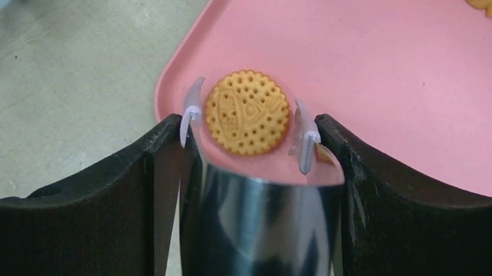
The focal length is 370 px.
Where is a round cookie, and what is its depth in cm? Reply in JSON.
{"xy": [247, 103], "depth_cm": 20.9}
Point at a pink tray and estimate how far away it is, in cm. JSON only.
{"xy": [471, 92], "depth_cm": 21.1}
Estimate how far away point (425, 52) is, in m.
0.22
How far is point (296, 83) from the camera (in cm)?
21.9
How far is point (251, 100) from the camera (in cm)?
20.9
